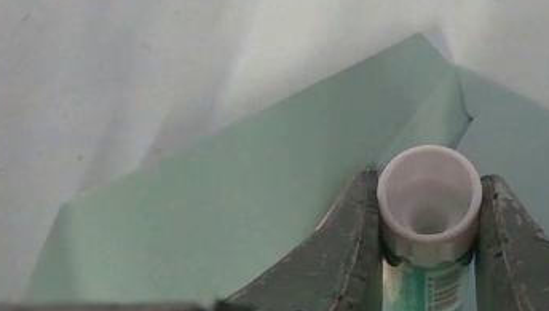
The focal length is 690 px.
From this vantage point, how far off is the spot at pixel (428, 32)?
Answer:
around 0.236 m
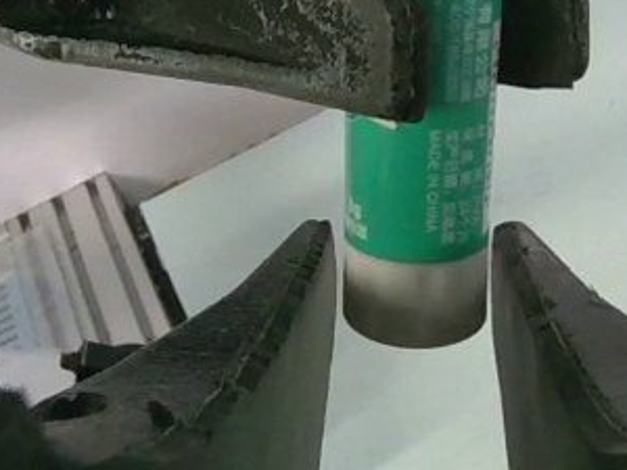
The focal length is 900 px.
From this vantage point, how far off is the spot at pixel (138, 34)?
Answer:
around 0.133 m
